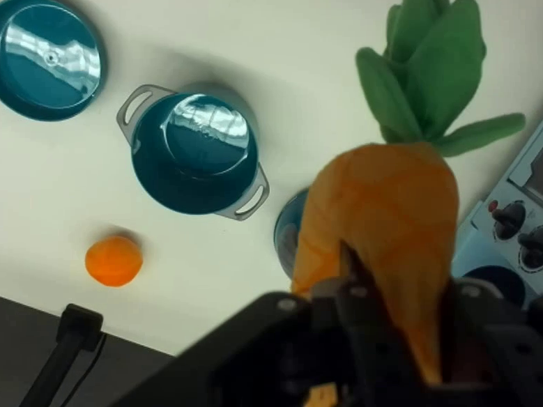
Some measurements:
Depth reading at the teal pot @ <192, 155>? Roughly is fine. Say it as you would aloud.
fifty-three centimetres
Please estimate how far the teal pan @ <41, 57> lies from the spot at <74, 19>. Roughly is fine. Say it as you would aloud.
five centimetres
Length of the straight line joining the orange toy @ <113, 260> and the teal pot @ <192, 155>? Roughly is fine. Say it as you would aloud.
fourteen centimetres
